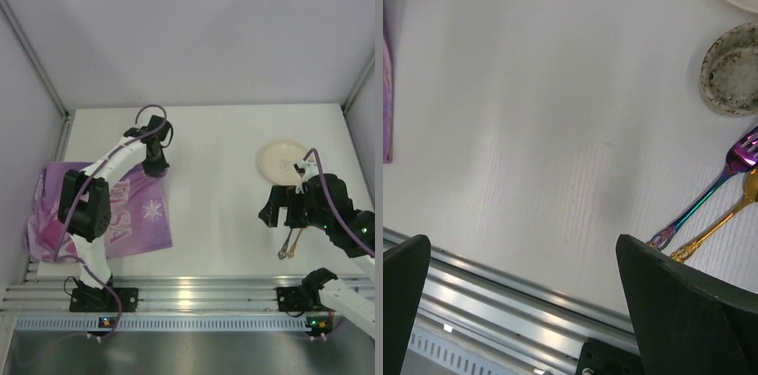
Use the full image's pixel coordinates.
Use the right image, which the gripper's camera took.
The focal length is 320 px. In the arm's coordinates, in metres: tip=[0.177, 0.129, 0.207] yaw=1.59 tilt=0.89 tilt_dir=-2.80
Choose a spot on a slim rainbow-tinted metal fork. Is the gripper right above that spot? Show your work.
Slim rainbow-tinted metal fork: at (722, 181)
Going straight down, the gripper lands at: (591, 207)
Offset right in the picture ≈ 0.123 m
Offset up in the picture ≈ 0.029 m
Picture right, in the arm's axes = (cos(yaw), sin(yaw)) = (cos(1.59), sin(1.59)) = (-0.019, 1.000)
Picture up, in the arm's axes = (-sin(yaw), cos(yaw)) = (-1.000, -0.019)
Move = offset right × picture right + offset up × picture up = 0.123 × (-0.019, 1.000) + 0.029 × (-1.000, -0.019) = (-0.031, 0.122) m
Target = tip + move = (0.177, 0.129) + (-0.031, 0.122) = (0.146, 0.251) m
Distance to move = √((-0.031)² + 0.122²) = 0.126 m
Lined up (within 0.02 m)? 0.126 ≥ 0.02, so no
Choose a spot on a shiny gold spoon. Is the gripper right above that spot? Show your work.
Shiny gold spoon: at (747, 201)
Going straight down, the gripper lands at: (591, 207)
Offset right in the picture ≈ 0.142 m
Offset up in the picture ≈ 0.010 m
Picture right, in the arm's axes = (cos(yaw), sin(yaw)) = (cos(1.59), sin(1.59)) = (-0.019, 1.000)
Picture up, in the arm's axes = (-sin(yaw), cos(yaw)) = (-1.000, -0.019)
Move = offset right × picture right + offset up × picture up = 0.142 × (-0.019, 1.000) + 0.010 × (-1.000, -0.019) = (-0.013, 0.142) m
Target = tip + move = (0.177, 0.129) + (-0.013, 0.142) = (0.164, 0.271) m
Distance to move = √((-0.013)² + 0.142²) = 0.143 m
Lined up (within 0.02 m)? 0.143 ≥ 0.02, so no
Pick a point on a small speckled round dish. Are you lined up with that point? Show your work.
Small speckled round dish: at (744, 67)
Going straight down, the gripper lands at: (591, 207)
Offset right in the picture ≈ 0.135 m
Offset up in the picture ≈ 0.129 m
Picture right, in the arm's axes = (cos(yaw), sin(yaw)) = (cos(1.59), sin(1.59)) = (-0.019, 1.000)
Picture up, in the arm's axes = (-sin(yaw), cos(yaw)) = (-1.000, -0.019)
Move = offset right × picture right + offset up × picture up = 0.135 × (-0.019, 1.000) + 0.129 × (-1.000, -0.019) = (-0.132, 0.133) m
Target = tip + move = (0.177, 0.129) + (-0.132, 0.133) = (0.045, 0.262) m
Distance to move = √((-0.132)² + 0.133²) = 0.187 m
Lined up (within 0.02 m)? 0.187 ≥ 0.02, so no
